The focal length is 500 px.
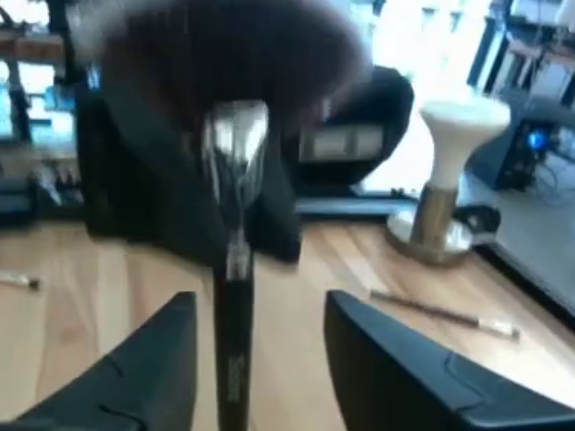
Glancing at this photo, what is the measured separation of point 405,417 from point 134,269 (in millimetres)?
427

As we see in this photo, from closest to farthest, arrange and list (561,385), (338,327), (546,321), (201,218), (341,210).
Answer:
(338,327)
(201,218)
(561,385)
(546,321)
(341,210)

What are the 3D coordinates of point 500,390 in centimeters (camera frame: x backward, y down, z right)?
(-6.8, 2.3, 2.8)

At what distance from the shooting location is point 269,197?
12.4cm

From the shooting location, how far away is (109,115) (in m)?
0.152

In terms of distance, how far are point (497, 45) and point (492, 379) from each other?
176.59 inches

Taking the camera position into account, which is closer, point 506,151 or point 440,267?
point 440,267

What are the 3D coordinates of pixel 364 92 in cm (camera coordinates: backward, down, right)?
(-21.4, -5.1, 3.1)

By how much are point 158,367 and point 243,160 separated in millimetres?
63

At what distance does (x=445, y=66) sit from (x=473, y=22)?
1.436 feet

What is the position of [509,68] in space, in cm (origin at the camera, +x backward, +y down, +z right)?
(-392.3, -107.9, 161.2)

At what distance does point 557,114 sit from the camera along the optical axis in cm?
328.8

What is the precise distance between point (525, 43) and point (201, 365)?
4027 millimetres

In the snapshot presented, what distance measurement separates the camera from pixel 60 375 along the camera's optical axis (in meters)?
0.334

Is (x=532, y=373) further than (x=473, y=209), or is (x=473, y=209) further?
(x=473, y=209)

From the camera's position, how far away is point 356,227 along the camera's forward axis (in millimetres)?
635

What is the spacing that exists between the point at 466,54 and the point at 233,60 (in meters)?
5.096

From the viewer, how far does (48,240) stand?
1.568ft

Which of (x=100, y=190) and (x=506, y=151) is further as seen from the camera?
(x=506, y=151)

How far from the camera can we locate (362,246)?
59.6 cm

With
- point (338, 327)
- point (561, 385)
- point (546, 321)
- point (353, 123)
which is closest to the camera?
point (338, 327)

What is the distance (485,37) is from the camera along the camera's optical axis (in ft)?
14.003

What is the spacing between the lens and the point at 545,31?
12.175ft
